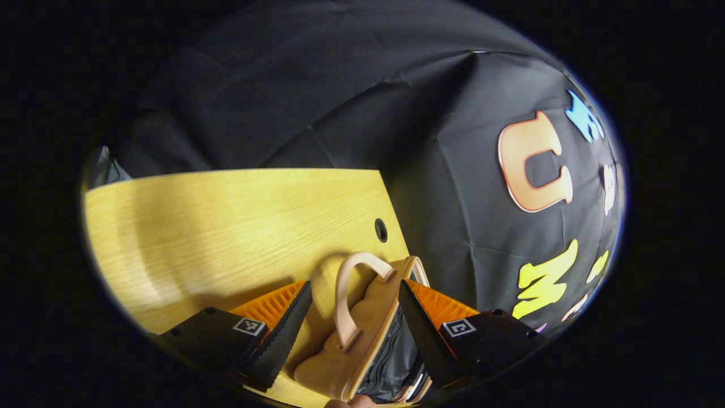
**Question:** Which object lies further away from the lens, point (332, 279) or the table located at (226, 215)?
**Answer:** Point (332, 279).

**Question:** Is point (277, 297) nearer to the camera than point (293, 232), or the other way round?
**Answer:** Point (277, 297).

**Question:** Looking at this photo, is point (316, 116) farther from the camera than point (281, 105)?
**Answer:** Yes.

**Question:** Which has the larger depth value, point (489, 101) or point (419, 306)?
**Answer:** Point (489, 101).

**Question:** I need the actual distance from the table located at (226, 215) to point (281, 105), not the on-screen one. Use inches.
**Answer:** 15.0 inches.

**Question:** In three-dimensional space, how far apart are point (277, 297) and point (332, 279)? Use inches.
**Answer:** 3.5 inches.

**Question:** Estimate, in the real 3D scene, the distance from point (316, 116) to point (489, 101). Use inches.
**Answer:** 18.1 inches.

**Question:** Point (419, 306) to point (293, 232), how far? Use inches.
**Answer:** 5.2 inches.

